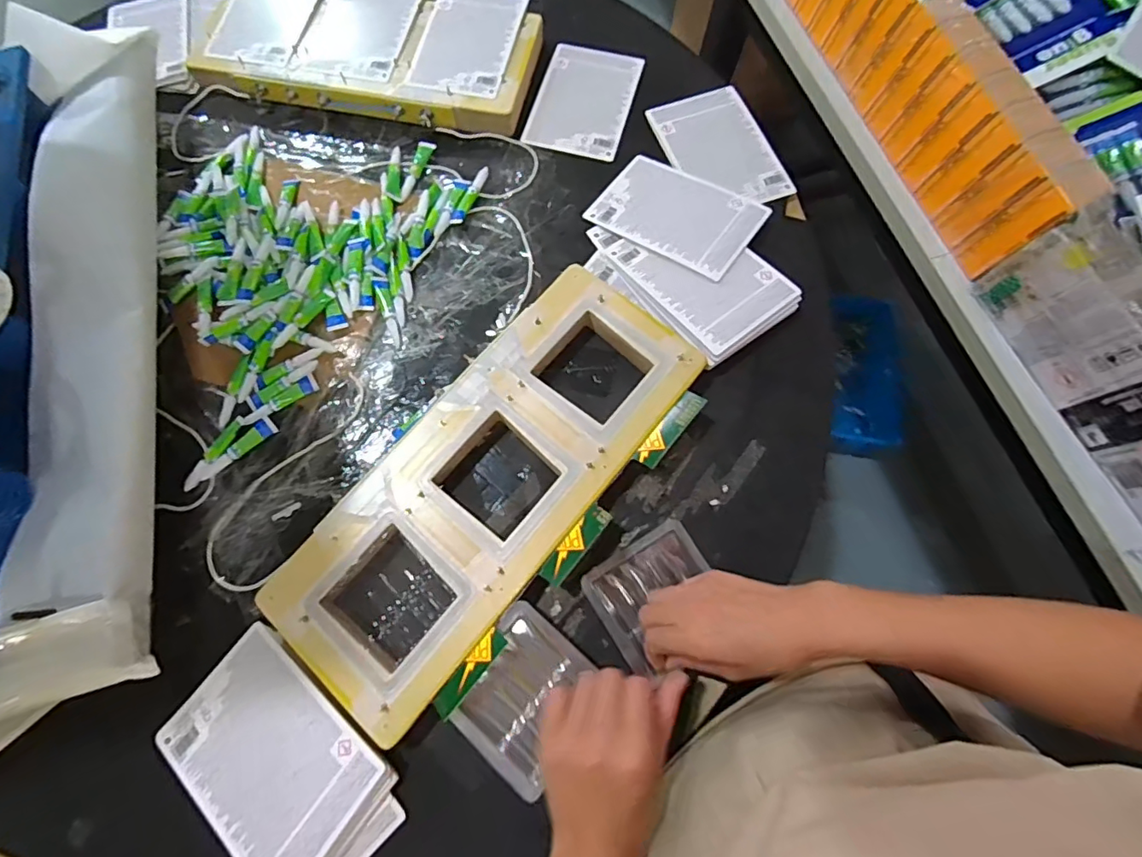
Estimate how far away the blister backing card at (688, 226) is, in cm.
59.8
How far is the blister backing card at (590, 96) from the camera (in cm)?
67.7
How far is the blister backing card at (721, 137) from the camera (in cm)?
64.5
